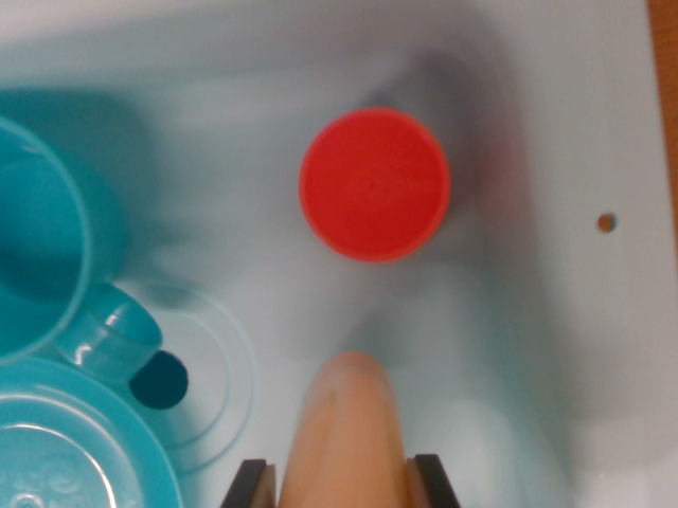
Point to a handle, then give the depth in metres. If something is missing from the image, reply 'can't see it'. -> x=106, y=333, 0.154 metres
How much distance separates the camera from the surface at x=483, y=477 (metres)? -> 0.195 metres.
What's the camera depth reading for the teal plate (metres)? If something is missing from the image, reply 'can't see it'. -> 0.191 metres.
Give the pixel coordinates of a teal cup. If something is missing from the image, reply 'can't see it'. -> x=37, y=245
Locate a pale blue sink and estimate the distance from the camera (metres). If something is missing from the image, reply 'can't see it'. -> x=265, y=106, 0.181 metres
